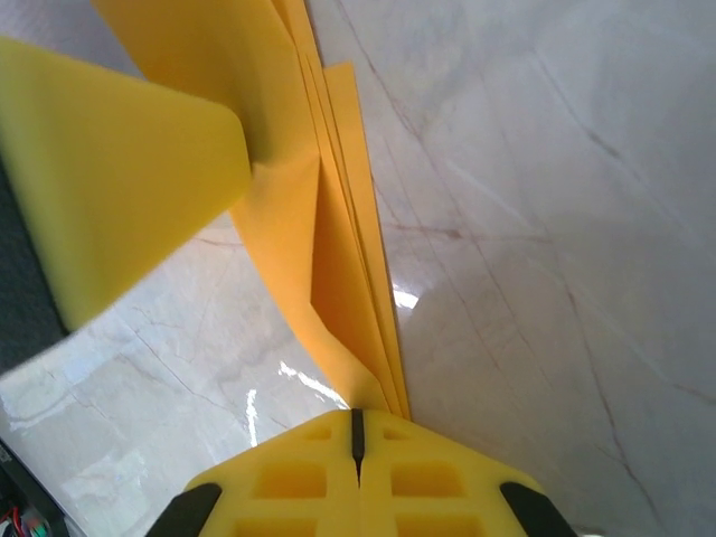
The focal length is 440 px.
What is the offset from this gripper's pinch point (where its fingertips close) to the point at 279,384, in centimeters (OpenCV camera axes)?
(-2.0, -0.7, 1.7)

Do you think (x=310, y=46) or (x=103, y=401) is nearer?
(x=310, y=46)

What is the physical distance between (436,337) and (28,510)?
432mm

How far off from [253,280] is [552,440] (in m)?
0.068

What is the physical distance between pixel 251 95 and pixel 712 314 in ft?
0.254

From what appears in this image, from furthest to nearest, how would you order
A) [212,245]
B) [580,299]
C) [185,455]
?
[185,455]
[212,245]
[580,299]

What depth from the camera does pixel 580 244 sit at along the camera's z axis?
0.192 feet

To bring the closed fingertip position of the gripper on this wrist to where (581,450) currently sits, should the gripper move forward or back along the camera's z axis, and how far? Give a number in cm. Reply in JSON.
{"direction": "back", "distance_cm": 2.5}

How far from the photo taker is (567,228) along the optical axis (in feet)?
0.192

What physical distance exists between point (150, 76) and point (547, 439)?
0.106 metres

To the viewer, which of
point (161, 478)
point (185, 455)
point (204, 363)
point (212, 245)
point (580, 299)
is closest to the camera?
point (580, 299)

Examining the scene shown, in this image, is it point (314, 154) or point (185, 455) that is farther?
point (185, 455)

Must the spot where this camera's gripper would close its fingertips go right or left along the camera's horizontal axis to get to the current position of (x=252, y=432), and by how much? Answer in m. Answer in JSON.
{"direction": "left", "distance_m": 0.030}

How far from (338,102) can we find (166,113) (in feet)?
0.088

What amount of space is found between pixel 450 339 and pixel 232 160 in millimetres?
48

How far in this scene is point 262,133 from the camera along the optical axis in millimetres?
82

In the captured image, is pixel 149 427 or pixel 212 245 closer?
pixel 212 245

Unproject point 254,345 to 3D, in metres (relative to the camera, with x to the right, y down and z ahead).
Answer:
(-0.025, 0.019, 0.110)

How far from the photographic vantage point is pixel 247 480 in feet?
0.211

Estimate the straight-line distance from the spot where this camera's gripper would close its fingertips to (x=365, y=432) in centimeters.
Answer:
1.5

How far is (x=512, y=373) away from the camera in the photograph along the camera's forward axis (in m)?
0.071

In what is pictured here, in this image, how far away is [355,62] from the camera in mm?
69

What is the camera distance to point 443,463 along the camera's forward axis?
0.069m

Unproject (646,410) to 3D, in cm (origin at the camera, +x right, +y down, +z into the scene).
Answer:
(4.1, 1.9, 6.0)

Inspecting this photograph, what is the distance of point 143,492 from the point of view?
0.658 ft

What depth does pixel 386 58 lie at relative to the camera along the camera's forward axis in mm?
66

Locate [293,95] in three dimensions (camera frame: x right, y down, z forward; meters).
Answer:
(-0.010, -0.030, 0.076)
